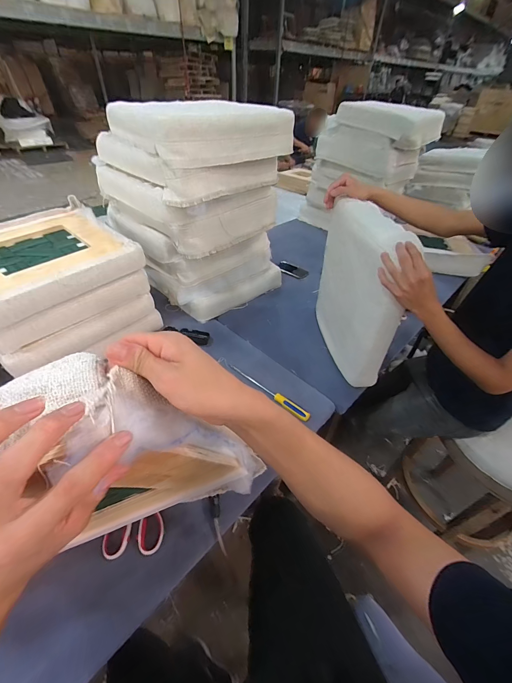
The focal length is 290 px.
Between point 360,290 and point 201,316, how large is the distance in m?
0.62

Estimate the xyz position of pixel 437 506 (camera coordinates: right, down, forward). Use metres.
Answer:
(0.878, 0.797, 1.416)

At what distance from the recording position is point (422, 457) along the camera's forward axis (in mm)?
1539

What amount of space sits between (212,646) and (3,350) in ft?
3.88

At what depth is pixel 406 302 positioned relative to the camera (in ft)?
2.11

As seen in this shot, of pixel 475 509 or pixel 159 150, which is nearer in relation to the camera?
pixel 159 150

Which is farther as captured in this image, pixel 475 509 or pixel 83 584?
pixel 475 509

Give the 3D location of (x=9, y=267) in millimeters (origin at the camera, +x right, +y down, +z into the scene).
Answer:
(-670, -202, 793)

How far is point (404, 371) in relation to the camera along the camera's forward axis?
108.5cm

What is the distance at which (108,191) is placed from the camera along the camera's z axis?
1033mm

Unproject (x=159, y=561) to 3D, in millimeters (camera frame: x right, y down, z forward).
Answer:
(-194, 442, 587)

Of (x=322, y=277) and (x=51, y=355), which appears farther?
(x=322, y=277)

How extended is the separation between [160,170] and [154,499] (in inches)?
31.40

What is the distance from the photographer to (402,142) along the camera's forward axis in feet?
5.24

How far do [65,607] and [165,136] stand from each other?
1.02 metres

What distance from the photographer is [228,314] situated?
1226mm

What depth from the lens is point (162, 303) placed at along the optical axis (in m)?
1.20

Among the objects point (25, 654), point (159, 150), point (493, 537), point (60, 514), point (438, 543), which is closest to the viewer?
point (60, 514)

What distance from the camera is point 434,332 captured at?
0.69 meters

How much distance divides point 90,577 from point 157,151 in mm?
969

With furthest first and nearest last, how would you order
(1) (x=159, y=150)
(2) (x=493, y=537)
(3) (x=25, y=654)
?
(2) (x=493, y=537)
(1) (x=159, y=150)
(3) (x=25, y=654)

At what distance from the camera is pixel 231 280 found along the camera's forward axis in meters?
1.18

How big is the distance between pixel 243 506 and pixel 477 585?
0.49 meters
